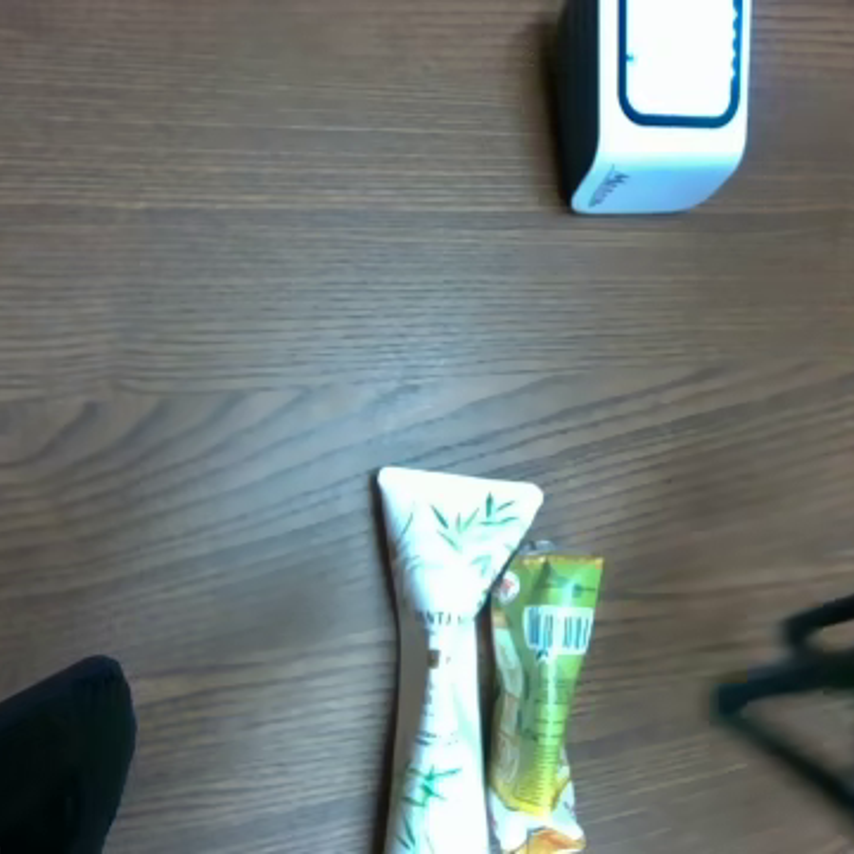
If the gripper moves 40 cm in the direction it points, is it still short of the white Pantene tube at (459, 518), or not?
no

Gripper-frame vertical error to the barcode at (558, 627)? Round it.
down: 15 cm

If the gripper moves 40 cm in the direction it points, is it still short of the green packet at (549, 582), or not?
no

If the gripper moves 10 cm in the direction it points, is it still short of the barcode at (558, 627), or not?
yes

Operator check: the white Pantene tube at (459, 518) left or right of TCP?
left

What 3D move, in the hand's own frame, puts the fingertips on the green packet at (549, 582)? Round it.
right: 1 cm, down: 13 cm and forward: 20 cm

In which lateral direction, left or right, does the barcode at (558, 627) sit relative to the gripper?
right

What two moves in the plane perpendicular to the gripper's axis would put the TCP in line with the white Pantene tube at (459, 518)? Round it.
left: 3 cm and down: 12 cm

